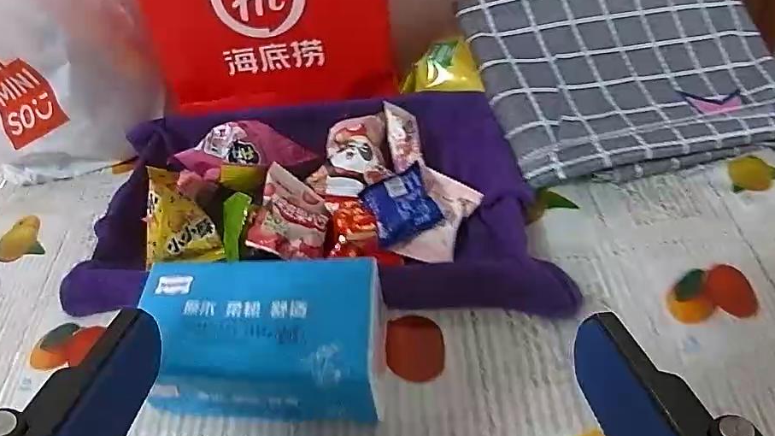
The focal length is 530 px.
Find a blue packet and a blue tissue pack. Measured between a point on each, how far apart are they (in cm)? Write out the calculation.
Blue packet: pixel (402, 209), depth ≈ 37.1 cm
Blue tissue pack: pixel (261, 340), depth ≈ 28.1 cm
Gap in the image plane ≈ 10.9 cm
Depth gap = 37.1 - 28.1 = 9.0 cm
Straight-line distance = √(gap in the image plane² + depth gap²) = √(10.9² + 9.0²) = 14.1 cm
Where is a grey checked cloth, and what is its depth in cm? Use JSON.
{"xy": [625, 74], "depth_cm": 47.1}
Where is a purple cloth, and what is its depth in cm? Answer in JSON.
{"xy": [493, 271], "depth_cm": 33.2}
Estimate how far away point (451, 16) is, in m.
0.56
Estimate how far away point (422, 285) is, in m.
0.34
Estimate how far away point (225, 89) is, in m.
0.50
